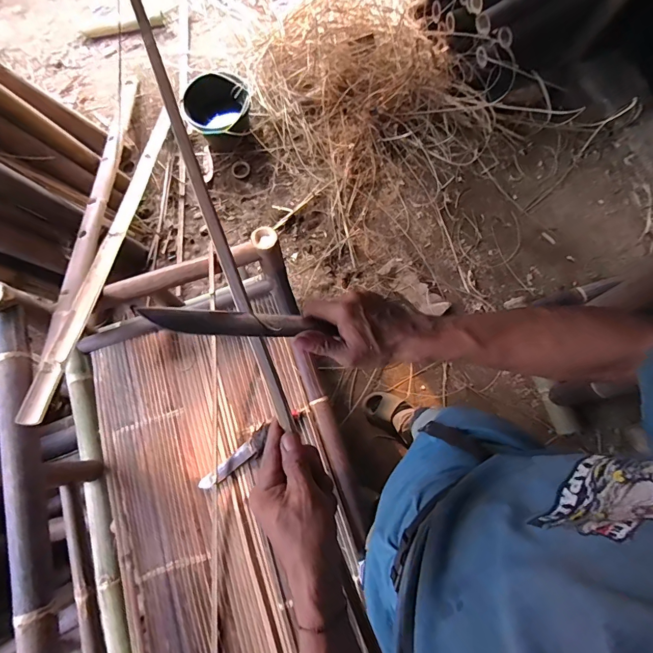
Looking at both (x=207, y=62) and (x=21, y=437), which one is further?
(x=207, y=62)

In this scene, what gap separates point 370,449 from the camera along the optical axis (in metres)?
1.342

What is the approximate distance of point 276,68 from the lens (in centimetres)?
157.4

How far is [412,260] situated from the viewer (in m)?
1.515

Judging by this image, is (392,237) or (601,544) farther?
(392,237)

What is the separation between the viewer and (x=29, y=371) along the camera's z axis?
865 mm

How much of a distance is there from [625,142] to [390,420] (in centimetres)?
144.6

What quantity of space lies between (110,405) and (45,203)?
646 mm

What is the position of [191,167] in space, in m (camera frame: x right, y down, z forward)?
(-0.144, -0.169, 0.407)

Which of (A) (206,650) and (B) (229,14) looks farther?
(B) (229,14)

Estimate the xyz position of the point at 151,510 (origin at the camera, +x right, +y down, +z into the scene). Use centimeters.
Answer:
(-45.1, 47.4, 98.7)

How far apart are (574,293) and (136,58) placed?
214.8 centimetres

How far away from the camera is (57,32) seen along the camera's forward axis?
1.841 metres

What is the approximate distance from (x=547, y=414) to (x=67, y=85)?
245.9cm

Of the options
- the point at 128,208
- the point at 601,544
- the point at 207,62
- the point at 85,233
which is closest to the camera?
the point at 601,544

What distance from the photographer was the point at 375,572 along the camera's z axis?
1.574ft

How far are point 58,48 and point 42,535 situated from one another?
2.157 meters

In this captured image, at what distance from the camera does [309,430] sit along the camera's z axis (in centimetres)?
102.3

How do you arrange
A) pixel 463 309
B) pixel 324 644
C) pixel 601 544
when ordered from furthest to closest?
pixel 463 309
pixel 324 644
pixel 601 544

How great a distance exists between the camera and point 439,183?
156.6 centimetres

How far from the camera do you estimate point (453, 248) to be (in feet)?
4.992

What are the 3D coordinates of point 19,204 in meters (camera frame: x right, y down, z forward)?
(-0.883, -0.350, 1.099)

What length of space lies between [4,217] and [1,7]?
5.414 feet
